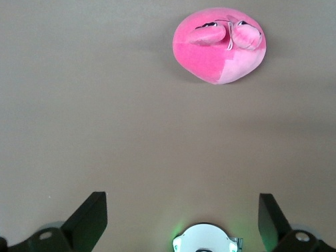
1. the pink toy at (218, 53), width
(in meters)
The span of the pink toy at (218, 53) from edge to edge is 0.167m.
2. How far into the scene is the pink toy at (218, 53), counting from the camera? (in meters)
The distance from the camera to the pink toy at (218, 53) is 0.449m.
